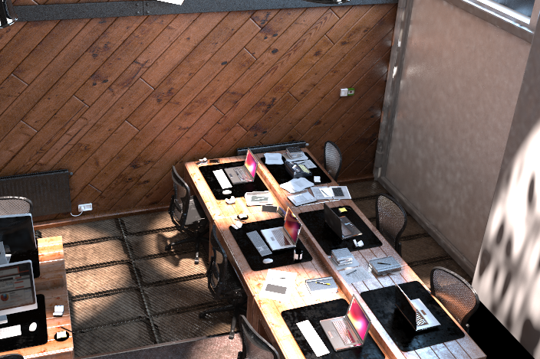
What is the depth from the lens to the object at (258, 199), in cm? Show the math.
Opposite edges: (245, 199), (272, 197)
Real size across the view ≈ 33.3 cm
Size in pixels = √((272 - 245)² + (199 - 197)²) = 27 px
Focal length ≈ 680 px
Distance = focal length × real size / size in pixels = 680 × 33.3 / 27 = 838.7 cm
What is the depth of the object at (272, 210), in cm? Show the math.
Opposite edges: (261, 207), (285, 212)
Real size across the view ≈ 27.9 cm
Size in pixels = √((285 - 261)² + (212 - 207)²) = 25 px
Distance = focal length × real size / size in pixels = 680 × 27.9 / 25 = 758.9 cm
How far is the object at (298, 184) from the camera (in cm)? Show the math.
Opposite edges: (283, 188), (309, 180)
Real size across the view ≈ 34.9 cm
Size in pixels = √((309 - 283)² + (188 - 180)²) = 27 px
Distance = focal length × real size / size in pixels = 680 × 34.9 / 27 = 879.0 cm
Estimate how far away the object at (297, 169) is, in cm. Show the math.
Opposite edges: (285, 169), (309, 169)
Real size across the view ≈ 30.8 cm
Size in pixels = 309 - 285 = 24 px
Distance = focal length × real size / size in pixels = 680 × 30.8 / 24 = 872.7 cm
